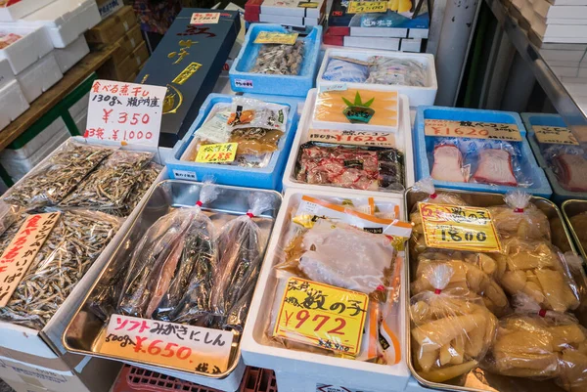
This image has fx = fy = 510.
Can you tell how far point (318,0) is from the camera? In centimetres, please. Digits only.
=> 141.6
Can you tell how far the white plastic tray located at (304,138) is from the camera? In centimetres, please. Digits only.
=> 103.9
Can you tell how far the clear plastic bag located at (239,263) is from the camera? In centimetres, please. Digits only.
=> 83.7
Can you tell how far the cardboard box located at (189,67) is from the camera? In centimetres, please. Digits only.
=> 125.0
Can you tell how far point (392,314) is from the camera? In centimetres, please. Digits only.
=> 74.9
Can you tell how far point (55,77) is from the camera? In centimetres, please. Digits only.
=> 154.5
